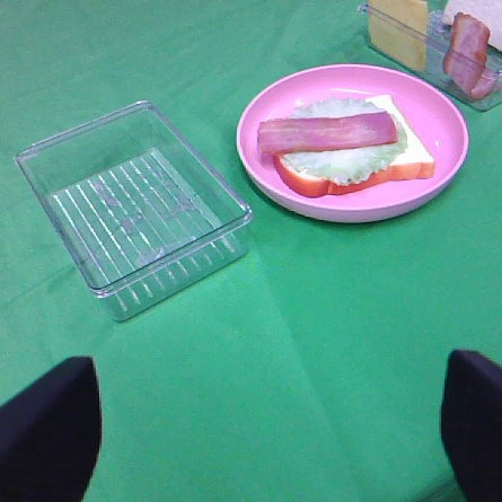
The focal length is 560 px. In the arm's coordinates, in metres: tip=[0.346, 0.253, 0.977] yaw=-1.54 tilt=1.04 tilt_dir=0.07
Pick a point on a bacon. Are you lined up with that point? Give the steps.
Bacon: at (282, 135)
Going straight down, the gripper lands: below the picture
Gap right in the picture ≈ 0.005 m
Gap up in the picture ≈ 0.343 m
Picture right, in the arm's axes = (cos(yaw), sin(yaw)) = (cos(-1.54), sin(-1.54)) = (0.031, -1.000)
Picture up, in the arm's axes = (-sin(yaw), cos(yaw)) = (1.000, 0.031)
Move = gap right * picture right + gap up * picture up = 0.005 * (0.031, -1.000) + 0.343 * (1.000, 0.031) = (0.343, 0.006) m
Goal = tip + move = (0.346, 0.253) + (0.343, 0.006) = (0.689, 0.259) m
Distance to move = sqrt(0.343^2 + 0.006^2) = 0.343 m
Lined up (within 0.02 m)? 0.343 >= 0.02, so no
